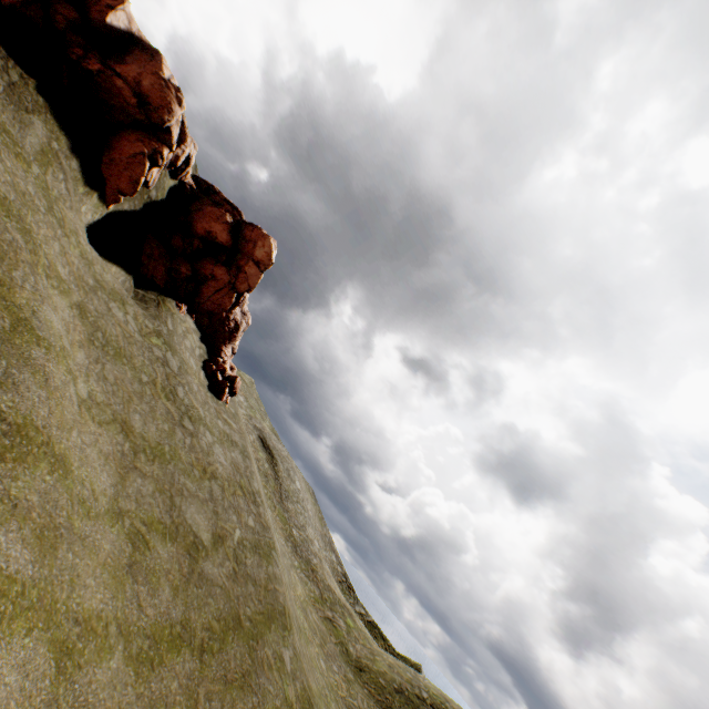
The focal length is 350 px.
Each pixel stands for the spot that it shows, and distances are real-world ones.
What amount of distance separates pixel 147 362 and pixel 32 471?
365 inches

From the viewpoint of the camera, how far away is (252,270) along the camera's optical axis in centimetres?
2555

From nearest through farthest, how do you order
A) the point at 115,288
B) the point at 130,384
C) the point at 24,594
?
the point at 24,594 < the point at 130,384 < the point at 115,288

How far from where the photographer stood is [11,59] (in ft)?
39.3

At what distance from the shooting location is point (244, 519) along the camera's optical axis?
18359 mm

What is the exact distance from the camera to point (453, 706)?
31094 millimetres

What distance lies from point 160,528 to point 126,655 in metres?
3.96

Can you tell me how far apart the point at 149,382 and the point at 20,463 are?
8.65 m

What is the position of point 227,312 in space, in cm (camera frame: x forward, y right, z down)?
(2670, -955, -313)

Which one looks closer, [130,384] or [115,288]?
[130,384]

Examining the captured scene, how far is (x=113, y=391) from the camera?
42.3 ft

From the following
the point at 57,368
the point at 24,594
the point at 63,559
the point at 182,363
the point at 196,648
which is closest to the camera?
the point at 24,594

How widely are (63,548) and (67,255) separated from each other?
10.0 metres

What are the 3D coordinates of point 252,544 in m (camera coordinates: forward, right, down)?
(17.78, -5.14, 9.53)

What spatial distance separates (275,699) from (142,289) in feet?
64.4

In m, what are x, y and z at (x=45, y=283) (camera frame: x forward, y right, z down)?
(10.77, -9.37, -2.17)

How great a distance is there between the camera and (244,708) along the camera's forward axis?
39.2 feet

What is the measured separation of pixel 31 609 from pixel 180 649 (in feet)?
20.1

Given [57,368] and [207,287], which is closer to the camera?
[57,368]

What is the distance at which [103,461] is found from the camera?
35.8ft

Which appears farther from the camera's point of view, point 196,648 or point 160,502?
point 160,502

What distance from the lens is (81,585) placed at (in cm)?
812

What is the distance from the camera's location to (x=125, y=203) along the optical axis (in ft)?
58.5
